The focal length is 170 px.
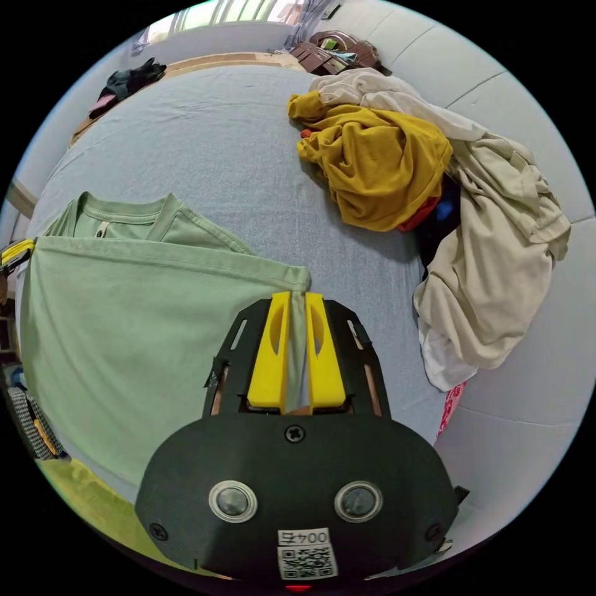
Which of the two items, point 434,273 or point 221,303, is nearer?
point 221,303

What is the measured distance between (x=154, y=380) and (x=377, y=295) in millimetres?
314

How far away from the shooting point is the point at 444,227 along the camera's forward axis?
0.724 ft

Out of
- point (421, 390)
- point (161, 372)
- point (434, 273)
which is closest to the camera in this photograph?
point (161, 372)

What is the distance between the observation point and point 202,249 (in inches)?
6.68

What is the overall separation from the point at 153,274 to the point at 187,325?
73 millimetres

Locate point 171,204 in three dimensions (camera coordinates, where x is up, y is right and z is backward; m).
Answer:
(0.123, -0.157, -0.159)

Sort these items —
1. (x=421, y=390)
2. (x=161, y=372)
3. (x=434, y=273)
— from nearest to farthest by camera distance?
(x=161, y=372), (x=434, y=273), (x=421, y=390)

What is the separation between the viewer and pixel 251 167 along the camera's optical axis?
0.205 m

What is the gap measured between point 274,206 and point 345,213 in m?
0.100

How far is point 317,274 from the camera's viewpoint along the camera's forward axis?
0.215 metres

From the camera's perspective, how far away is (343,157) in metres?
0.175

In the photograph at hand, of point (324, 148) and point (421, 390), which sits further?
point (421, 390)

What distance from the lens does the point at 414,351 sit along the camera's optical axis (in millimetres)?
260

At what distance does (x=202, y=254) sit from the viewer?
0.169 m

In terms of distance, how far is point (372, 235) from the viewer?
0.249 m

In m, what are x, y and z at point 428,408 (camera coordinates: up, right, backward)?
(-0.225, 0.281, -0.270)

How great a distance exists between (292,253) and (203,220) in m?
0.116

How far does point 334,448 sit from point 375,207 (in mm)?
260

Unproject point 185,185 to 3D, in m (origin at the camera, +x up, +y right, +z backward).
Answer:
(0.165, -0.156, -0.177)

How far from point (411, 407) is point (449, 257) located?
0.912 ft

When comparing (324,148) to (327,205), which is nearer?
(324,148)

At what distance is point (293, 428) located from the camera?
47mm
